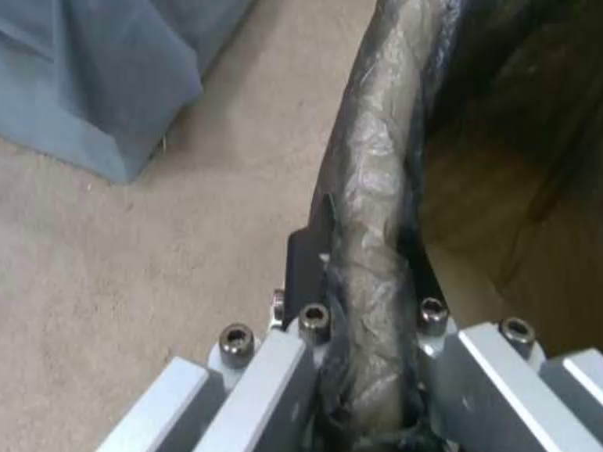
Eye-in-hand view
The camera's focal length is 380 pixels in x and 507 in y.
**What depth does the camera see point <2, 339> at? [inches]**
17.6 inches

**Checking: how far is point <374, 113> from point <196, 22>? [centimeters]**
47.4 centimeters

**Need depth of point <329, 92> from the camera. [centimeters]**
70.8 centimeters

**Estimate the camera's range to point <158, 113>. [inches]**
18.6 inches

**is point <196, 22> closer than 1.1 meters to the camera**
Yep

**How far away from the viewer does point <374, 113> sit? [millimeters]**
119 millimeters

